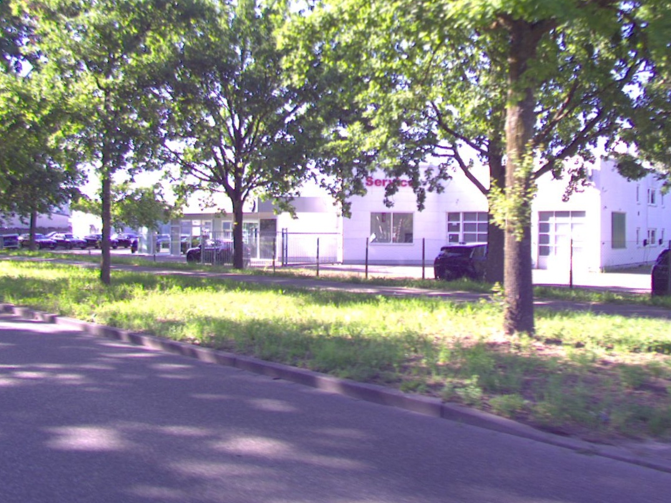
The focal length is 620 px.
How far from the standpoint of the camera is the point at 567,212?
35213mm

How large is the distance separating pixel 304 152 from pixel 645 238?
30.5 meters

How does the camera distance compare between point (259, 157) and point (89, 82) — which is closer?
point (89, 82)

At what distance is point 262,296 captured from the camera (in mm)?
13273

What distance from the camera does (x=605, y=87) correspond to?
544 inches

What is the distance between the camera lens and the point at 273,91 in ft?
68.9

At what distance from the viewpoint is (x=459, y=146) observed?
52.8 ft

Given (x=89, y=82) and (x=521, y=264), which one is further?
(x=89, y=82)

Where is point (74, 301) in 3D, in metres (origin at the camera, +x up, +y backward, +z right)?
(-0.98, -13.32, -5.34)

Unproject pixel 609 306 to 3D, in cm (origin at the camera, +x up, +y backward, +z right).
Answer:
(-103, -1179, 531)

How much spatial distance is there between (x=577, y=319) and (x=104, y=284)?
11.6 m

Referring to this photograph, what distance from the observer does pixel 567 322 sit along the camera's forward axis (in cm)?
939

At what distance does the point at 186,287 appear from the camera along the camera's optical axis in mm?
16002

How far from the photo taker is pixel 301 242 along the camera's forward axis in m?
44.7

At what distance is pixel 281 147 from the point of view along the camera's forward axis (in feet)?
69.7

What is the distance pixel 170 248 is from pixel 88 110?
39.6m

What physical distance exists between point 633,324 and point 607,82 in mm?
6900

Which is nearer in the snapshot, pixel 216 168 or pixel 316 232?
pixel 216 168

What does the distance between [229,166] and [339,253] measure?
2091 cm

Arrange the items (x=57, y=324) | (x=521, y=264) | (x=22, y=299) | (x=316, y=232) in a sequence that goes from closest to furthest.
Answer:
(x=521, y=264), (x=57, y=324), (x=22, y=299), (x=316, y=232)

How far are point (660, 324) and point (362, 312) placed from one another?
185 inches

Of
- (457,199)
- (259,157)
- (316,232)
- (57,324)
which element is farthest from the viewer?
(316,232)

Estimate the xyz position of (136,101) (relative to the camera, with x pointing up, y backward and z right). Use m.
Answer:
(4.18, -18.01, -5.64)
